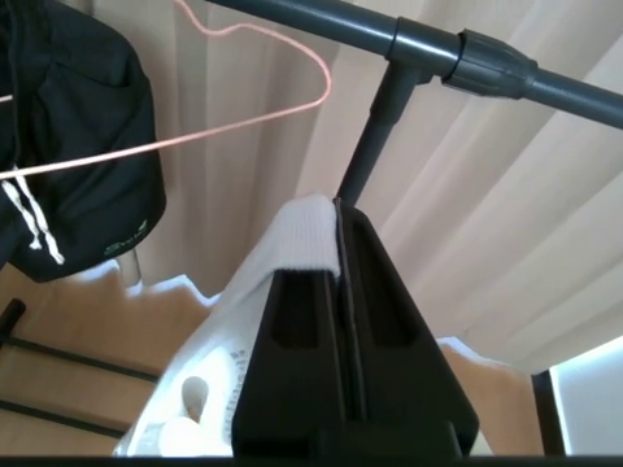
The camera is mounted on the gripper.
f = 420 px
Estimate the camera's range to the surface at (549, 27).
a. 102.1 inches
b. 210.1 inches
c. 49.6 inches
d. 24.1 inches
d. 24.1 inches
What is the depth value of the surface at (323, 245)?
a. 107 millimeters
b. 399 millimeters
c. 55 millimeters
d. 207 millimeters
a. 107 millimeters
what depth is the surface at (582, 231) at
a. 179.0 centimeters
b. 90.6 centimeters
b. 90.6 centimeters
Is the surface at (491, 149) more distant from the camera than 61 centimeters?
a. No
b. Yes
b. Yes
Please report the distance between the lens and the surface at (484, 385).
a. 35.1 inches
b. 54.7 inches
b. 54.7 inches
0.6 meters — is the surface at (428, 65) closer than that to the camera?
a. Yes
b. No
a. Yes
